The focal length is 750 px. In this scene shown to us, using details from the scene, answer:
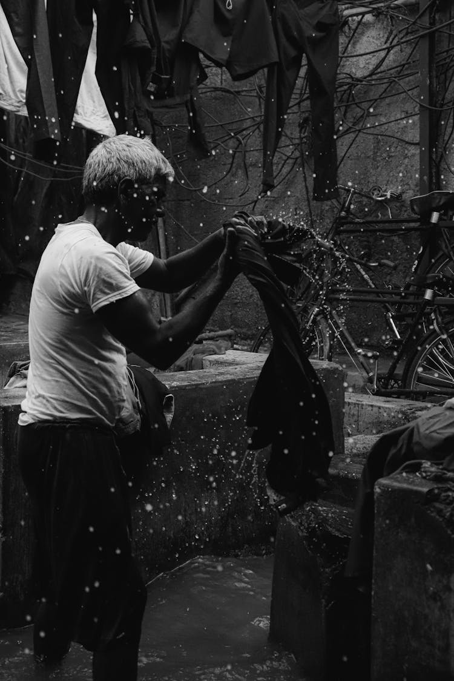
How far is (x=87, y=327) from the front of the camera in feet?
8.48

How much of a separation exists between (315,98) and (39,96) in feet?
9.84

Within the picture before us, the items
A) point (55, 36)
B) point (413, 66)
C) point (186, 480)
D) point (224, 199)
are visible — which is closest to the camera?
point (186, 480)

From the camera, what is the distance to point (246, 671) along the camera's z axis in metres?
3.23

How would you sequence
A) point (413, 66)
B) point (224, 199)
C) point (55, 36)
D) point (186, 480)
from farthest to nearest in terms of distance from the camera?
point (224, 199) → point (413, 66) → point (55, 36) → point (186, 480)

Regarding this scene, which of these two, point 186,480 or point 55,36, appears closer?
point 186,480

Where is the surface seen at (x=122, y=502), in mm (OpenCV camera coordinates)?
(-373, 579, 2680)

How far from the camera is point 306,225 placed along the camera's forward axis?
8.95m

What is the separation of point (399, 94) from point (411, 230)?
6.67 feet

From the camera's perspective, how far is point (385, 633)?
258 cm

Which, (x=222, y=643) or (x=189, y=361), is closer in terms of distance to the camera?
(x=222, y=643)

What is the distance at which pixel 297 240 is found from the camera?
2.98 metres

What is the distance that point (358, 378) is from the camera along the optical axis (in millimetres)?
7391

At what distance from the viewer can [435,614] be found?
242 centimetres

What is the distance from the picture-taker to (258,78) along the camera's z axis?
9.41 m

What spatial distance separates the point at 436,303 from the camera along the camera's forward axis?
612 cm

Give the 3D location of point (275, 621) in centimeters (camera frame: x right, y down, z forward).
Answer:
(22, 128, 342)

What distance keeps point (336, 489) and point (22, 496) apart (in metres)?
1.54

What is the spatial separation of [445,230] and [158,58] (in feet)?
9.55

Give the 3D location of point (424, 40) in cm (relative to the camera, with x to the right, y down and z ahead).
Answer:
(202, -306, 765)

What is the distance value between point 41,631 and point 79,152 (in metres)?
5.66

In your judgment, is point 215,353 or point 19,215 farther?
point 19,215

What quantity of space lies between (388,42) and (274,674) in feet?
23.6
